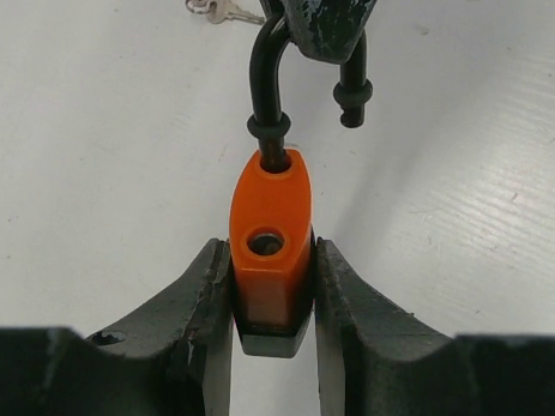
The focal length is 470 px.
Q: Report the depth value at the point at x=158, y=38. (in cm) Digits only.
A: 31.8
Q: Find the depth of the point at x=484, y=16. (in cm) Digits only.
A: 24.2
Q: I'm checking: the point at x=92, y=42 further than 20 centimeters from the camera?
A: yes
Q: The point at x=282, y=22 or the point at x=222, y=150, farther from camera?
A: point at x=222, y=150
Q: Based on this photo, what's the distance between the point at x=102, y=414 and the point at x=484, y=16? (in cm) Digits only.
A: 26.3
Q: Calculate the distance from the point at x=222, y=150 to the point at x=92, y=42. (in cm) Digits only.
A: 14.3
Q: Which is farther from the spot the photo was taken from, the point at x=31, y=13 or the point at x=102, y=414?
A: point at x=31, y=13
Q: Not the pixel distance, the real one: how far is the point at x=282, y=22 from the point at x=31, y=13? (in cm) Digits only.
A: 35.1
